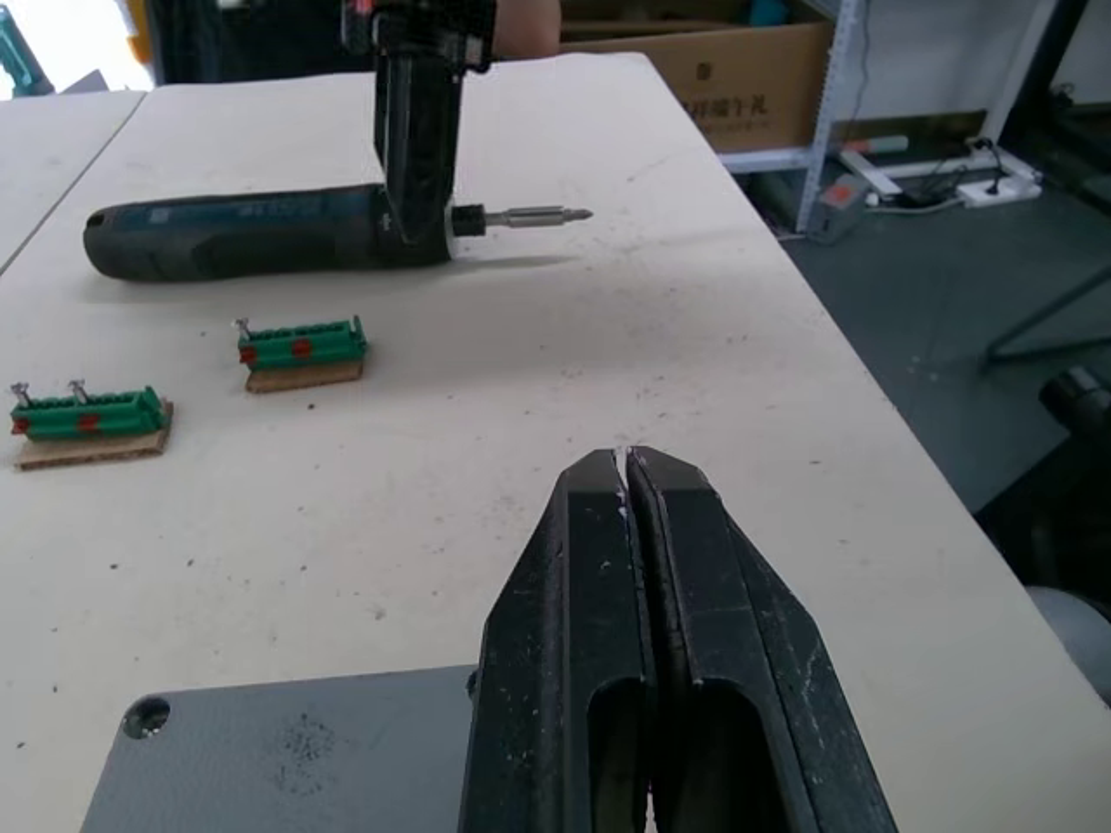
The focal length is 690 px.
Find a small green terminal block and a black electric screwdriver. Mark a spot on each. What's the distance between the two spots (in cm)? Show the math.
Small green terminal block: pixel (283, 347), depth ≈ 26.3 cm
Black electric screwdriver: pixel (403, 221), depth ≈ 30.1 cm
Offset across the image ≈ 7.0 cm
Depth offset = 30.1 - 26.3 = 3.8 cm
Straight-line distance = √(offset across the image² + depth offset²) = √(7.0² + 3.8²) = 8.0 cm
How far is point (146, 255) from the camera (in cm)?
30.5
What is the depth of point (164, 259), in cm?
30.6
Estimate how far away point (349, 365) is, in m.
0.270
